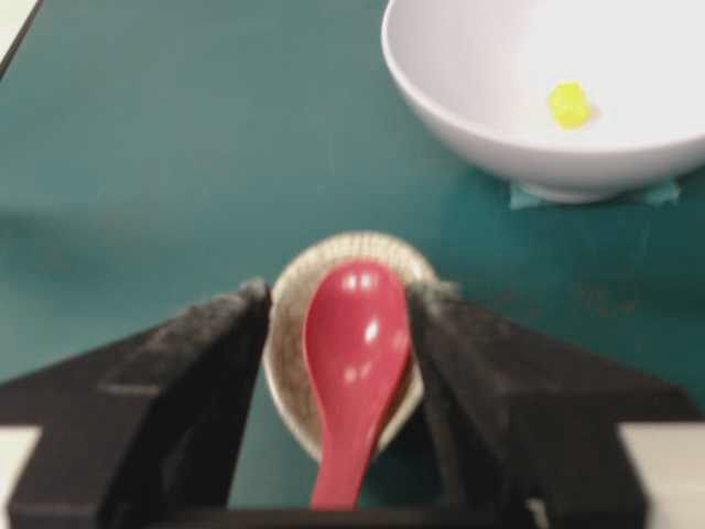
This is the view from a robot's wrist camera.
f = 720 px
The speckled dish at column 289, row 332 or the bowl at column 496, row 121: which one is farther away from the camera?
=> The farther one is the bowl.
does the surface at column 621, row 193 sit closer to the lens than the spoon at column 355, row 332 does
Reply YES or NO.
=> NO
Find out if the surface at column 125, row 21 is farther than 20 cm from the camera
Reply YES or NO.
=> YES
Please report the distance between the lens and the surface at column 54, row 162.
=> Maybe 37.1 cm.
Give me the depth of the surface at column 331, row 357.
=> Looks like 23.3 cm.
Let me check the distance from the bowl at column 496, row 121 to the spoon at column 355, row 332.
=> Around 12.5 cm.
